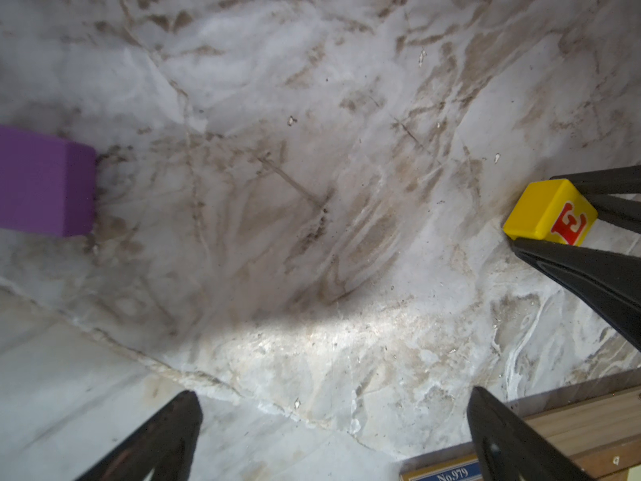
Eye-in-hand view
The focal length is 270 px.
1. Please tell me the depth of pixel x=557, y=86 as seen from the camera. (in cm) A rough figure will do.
approximately 13 cm
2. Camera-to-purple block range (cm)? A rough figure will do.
approximately 9 cm
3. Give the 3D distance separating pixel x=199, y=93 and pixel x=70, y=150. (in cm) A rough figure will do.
approximately 5 cm
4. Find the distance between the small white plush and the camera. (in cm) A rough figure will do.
can't see any small white plush
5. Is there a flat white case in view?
no
